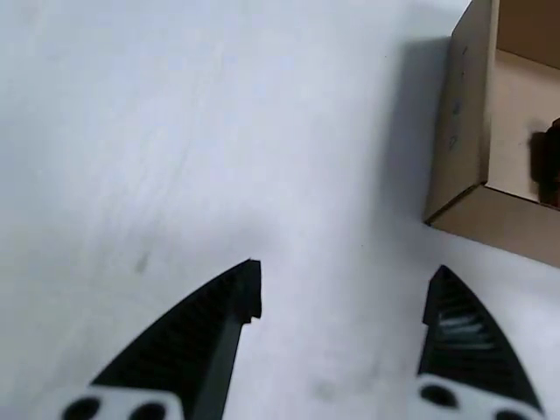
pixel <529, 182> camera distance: 24 cm
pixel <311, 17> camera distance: 27 cm
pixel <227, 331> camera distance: 10 cm
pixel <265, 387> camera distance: 17 cm
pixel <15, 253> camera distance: 18 cm
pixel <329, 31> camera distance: 27 cm
